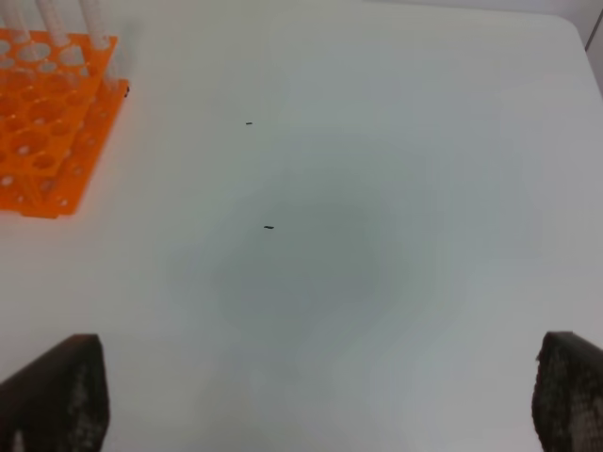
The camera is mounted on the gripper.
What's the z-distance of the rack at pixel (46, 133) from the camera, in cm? 41.8
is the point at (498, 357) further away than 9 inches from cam yes
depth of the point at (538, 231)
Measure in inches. 16.9
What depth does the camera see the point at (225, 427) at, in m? 0.338
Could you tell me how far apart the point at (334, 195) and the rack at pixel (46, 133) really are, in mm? 220
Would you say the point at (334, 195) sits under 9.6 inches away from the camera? no
